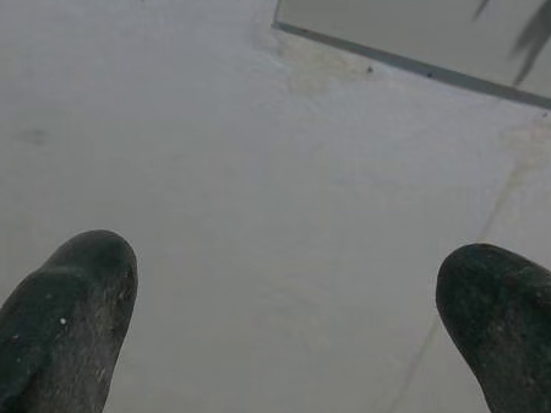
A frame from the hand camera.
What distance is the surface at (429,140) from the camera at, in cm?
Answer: Along the camera's viewing axis, the surface at (429,140) is 47.7 cm out.
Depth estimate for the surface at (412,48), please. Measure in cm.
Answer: The z-distance from the camera to the surface at (412,48) is 43.4 cm.
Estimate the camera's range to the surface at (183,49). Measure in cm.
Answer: Judging by eye, the surface at (183,49) is 43.3 cm from the camera.
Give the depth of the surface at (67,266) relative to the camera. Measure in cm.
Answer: Seen from the camera, the surface at (67,266) lies at a depth of 8.0 cm.
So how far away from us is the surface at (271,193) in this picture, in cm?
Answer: The z-distance from the camera to the surface at (271,193) is 50.0 cm.
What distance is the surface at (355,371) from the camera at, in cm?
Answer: The surface at (355,371) appears at a camera distance of 62.1 cm.
